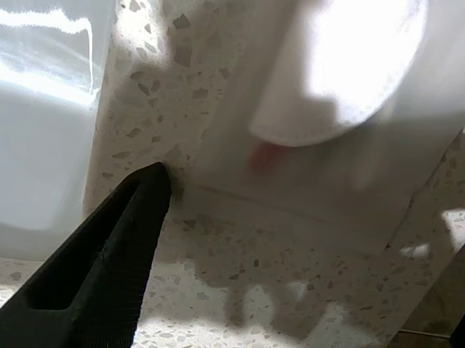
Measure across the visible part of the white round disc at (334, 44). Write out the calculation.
True size ≈ 3.3 cm
Edge pixels: (288, 26), (405, 74)
Apparent size = √((405 - 288)² + (74 - 26)²) = 126 px
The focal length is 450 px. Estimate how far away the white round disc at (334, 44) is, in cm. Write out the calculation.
Depth = focal length · true size / apparent size = 450 · 3.3 / 126 = 11.8 cm
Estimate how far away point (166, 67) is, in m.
0.110
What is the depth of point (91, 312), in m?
0.083
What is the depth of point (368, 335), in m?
0.187
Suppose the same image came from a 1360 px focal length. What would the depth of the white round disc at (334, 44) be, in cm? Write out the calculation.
Depth = focal length · true size / apparent size = 1360 · 3.3 / 126 = 35.6 cm
